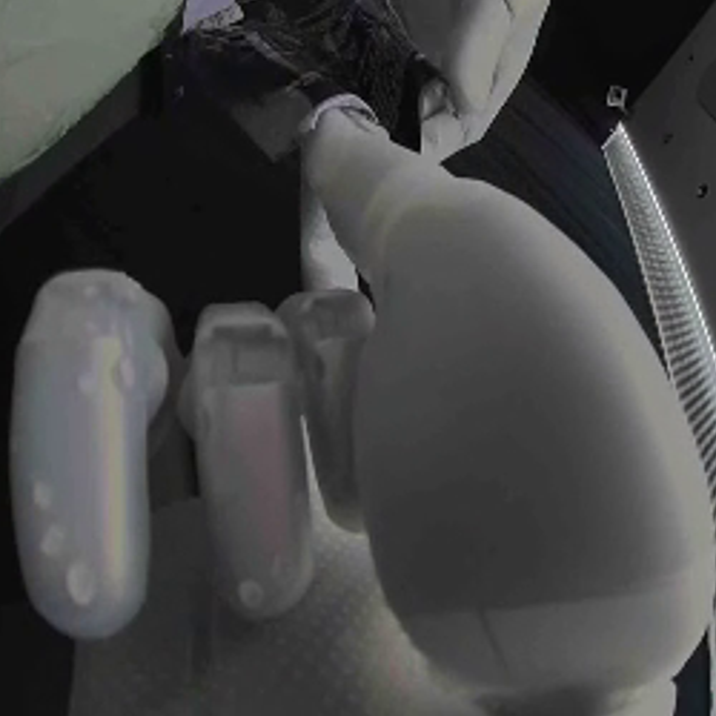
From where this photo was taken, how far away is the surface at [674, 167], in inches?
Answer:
around 62.2 inches
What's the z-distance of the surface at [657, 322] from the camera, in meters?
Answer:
around 1.473 meters
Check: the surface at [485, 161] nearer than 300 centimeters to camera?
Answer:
yes
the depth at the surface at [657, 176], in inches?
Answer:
around 67.1 inches
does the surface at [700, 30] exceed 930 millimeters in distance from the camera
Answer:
yes
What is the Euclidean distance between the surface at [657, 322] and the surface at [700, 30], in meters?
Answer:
around 1.738 meters
